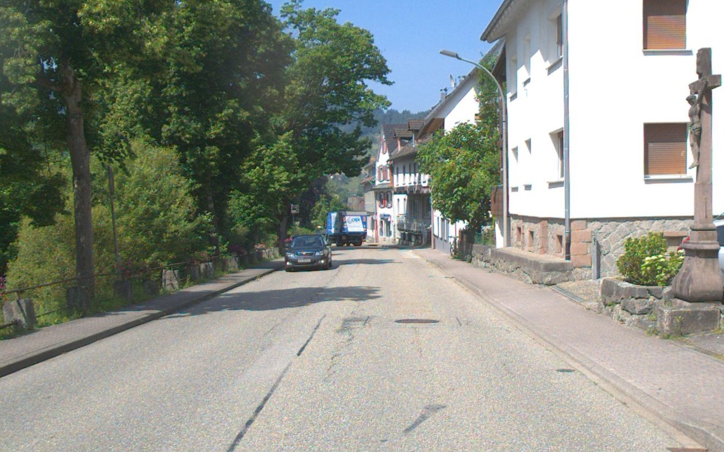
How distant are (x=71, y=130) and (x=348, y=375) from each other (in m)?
11.0

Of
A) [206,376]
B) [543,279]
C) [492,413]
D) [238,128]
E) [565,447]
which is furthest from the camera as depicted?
[238,128]

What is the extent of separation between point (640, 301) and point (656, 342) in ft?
6.20

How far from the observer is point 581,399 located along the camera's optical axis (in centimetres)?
807

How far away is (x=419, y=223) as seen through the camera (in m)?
71.6

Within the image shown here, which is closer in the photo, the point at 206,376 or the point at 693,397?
the point at 693,397

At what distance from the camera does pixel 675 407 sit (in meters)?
7.54

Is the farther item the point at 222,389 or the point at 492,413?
the point at 222,389

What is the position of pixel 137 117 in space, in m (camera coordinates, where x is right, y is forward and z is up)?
(-8.50, 33.65, 3.91)

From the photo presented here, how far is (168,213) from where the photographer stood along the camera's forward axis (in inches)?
1048

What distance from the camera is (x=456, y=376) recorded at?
949 centimetres

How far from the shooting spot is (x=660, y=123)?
21032 millimetres

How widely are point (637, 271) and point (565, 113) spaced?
7.82 meters

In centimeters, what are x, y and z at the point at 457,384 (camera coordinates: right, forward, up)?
(99, 894, -156)

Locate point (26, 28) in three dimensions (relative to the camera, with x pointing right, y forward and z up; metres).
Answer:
(-5.71, 15.29, 3.21)

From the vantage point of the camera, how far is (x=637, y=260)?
47.5ft

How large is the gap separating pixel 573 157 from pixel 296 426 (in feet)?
50.3

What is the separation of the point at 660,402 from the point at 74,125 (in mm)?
14155

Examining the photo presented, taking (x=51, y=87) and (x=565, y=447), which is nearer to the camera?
(x=565, y=447)

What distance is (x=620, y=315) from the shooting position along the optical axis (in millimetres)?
14147

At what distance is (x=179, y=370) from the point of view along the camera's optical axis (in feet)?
34.1

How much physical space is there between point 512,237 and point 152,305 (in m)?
15.1

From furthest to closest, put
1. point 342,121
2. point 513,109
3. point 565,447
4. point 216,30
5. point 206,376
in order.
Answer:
point 342,121, point 513,109, point 216,30, point 206,376, point 565,447
